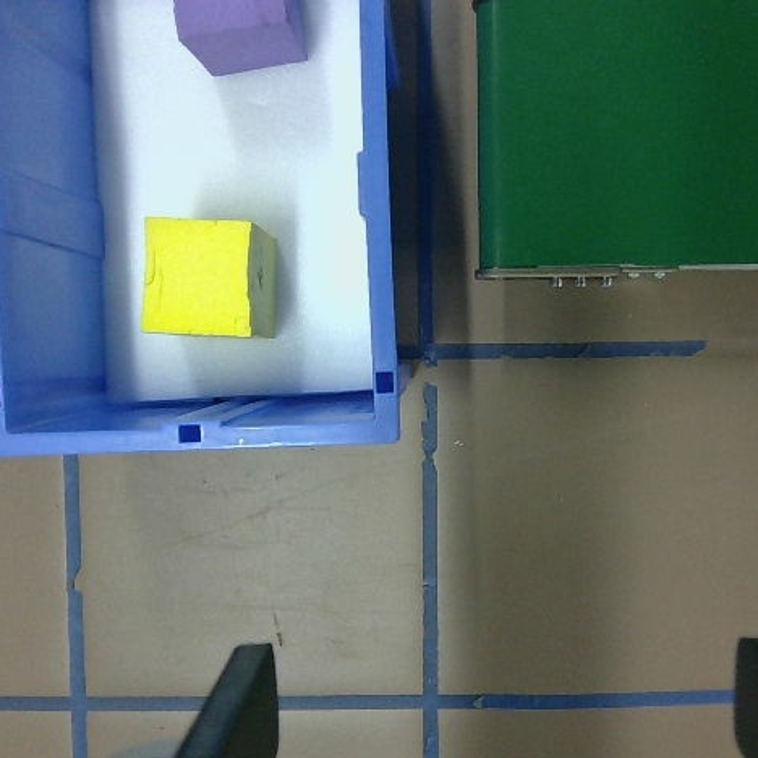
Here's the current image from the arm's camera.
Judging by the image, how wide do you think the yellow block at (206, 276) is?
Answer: 7.4 centimeters
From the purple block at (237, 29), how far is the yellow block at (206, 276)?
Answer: 13.4 centimeters
